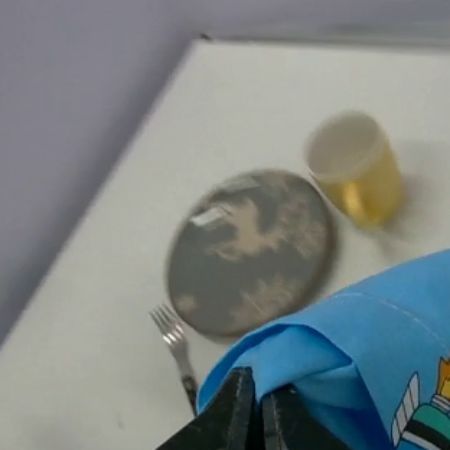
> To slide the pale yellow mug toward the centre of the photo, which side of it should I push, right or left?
right
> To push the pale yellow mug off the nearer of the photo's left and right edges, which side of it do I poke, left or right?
left
